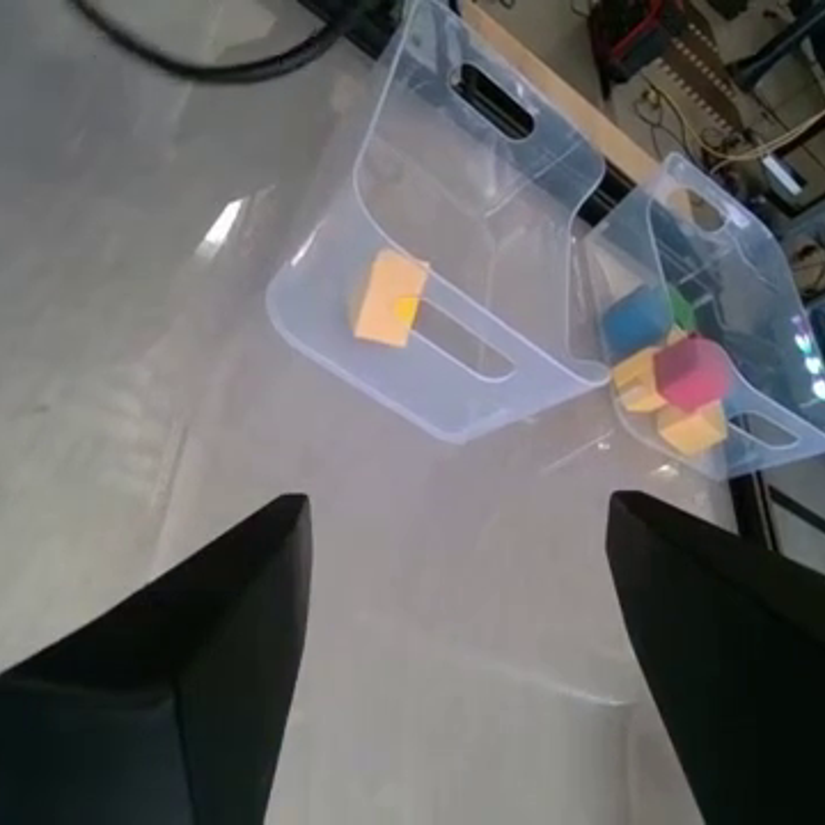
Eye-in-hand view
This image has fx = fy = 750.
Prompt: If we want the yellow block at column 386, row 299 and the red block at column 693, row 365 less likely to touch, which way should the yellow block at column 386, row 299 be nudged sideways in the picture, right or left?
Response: left

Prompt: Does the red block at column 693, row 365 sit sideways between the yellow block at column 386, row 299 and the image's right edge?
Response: yes

